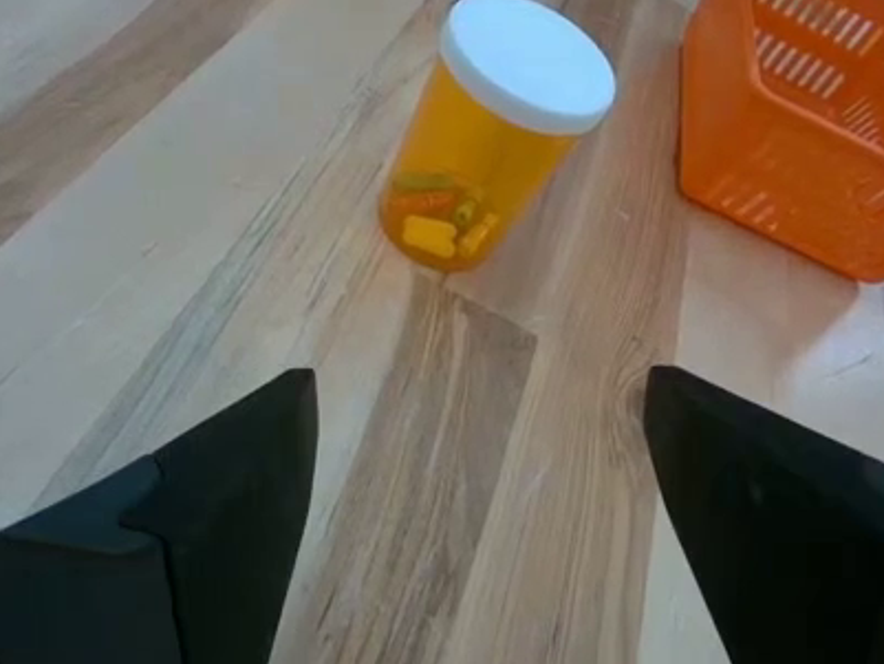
Question: How wide do my fingers need to spread to hold the pill bottle @ (519, 93) in mm?
Answer: 39

Question: Along whichever side is longest, how long is the pill bottle @ (519, 93) in mm?
Answer: 76

Question: Okay, the pill bottle @ (519, 93) versus the orange basket: which one's closer to the camera?
Answer: pill bottle

